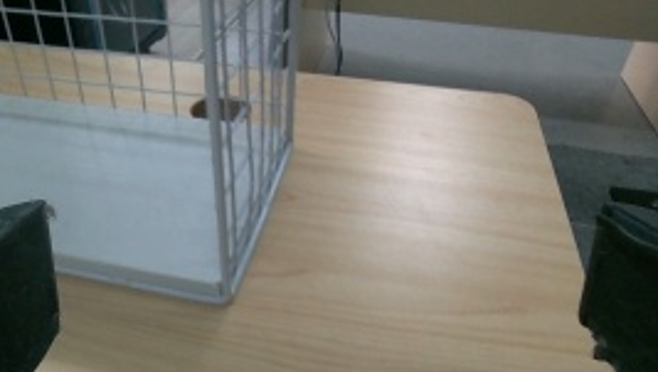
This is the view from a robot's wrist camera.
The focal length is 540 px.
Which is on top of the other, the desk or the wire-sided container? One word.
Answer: Container
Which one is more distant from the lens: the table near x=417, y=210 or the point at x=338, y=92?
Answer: The point at x=338, y=92.
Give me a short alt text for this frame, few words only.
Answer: Wire basket on a wooden desk
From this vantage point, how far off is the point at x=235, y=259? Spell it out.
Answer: Two hundred sixty-seven millimetres.
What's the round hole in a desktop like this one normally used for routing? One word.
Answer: Cables
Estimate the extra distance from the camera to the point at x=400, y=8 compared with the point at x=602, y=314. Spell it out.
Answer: One thousand four hundred eighty-one millimetres.
